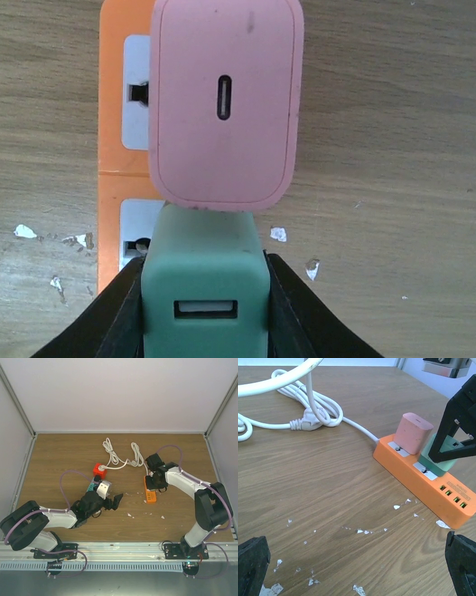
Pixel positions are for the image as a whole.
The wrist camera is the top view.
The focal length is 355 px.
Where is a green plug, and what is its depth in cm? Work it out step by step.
Position in the image: (204, 275)
Opposite edges: (141, 287), (269, 287)
Size in pixels = 269 − 141 = 128 px
Physical size ≈ 2.6 cm
Depth = focal length × physical size / size in pixels = 355 × 2.6 / 128 = 7.2 cm
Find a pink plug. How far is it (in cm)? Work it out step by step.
Position in the image: (226, 107)
Opposite edges: (149, 90), (299, 95)
Size in pixels = √((299 − 149)² + (95 − 90)²) = 150 px
Physical size ≈ 2.6 cm
Depth = focal length × physical size / size in pixels = 355 × 2.6 / 150 = 6.2 cm
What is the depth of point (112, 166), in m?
0.108
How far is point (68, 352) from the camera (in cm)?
5.4
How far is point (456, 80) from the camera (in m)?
0.134
